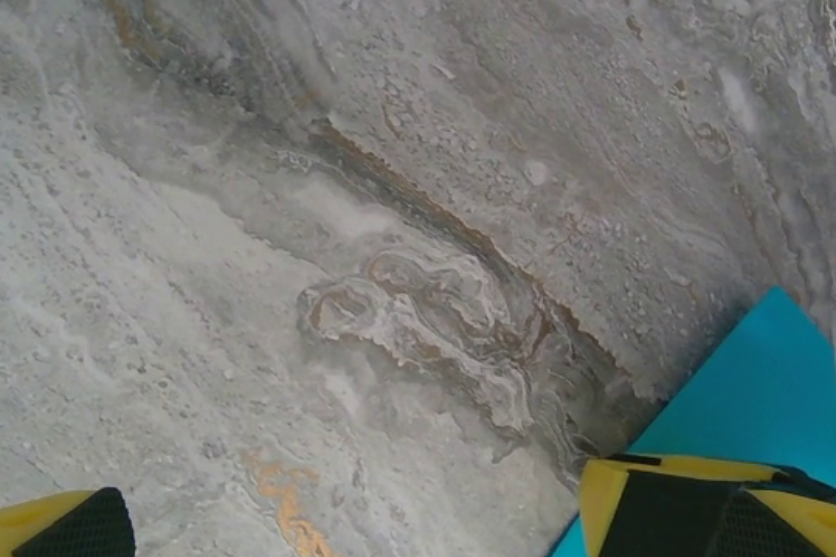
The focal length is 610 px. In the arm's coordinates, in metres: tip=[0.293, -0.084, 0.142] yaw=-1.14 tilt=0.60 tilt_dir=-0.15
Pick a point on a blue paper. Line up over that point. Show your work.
Blue paper: pixel (760, 404)
Where the gripper would land: (295, 409)
Offset right in the image ≈ 0.211 m
Offset up in the image ≈ -0.008 m
Image right, in the arm's axes = (cos(yaw), sin(yaw)) = (cos(-1.14), sin(-1.14)) = (0.418, -0.909)
Image up, in the arm's axes = (-sin(yaw), cos(yaw)) = (0.909, 0.418)
Move = offset right · image right + offset up · image up = 0.211 · (0.418, -0.909) + (-0.008) · (0.909, 0.418) = (0.081, -0.195) m
Goal = tip + move = (0.293, -0.084) + (0.081, -0.195) = (0.374, -0.279) m
Distance to move = √(0.081² + (-0.195)²) = 0.211 m
Lined up before the move (within 0.02 m)? 0.211 ≥ 0.02, so no
